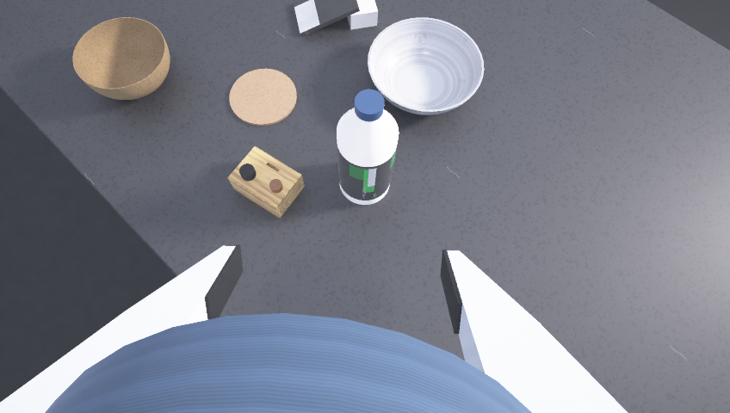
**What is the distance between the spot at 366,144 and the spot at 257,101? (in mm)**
257

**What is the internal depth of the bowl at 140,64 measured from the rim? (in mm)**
54

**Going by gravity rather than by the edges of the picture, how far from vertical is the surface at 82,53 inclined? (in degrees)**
6

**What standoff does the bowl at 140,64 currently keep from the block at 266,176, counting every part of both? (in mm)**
172

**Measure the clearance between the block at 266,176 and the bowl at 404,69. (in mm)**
158

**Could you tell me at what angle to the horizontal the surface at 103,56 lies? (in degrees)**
54

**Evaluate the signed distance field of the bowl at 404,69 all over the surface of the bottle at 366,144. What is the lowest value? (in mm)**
67

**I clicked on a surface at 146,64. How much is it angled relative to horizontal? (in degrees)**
1

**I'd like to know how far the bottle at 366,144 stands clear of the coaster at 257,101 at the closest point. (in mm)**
118

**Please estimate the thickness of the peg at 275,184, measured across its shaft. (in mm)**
16

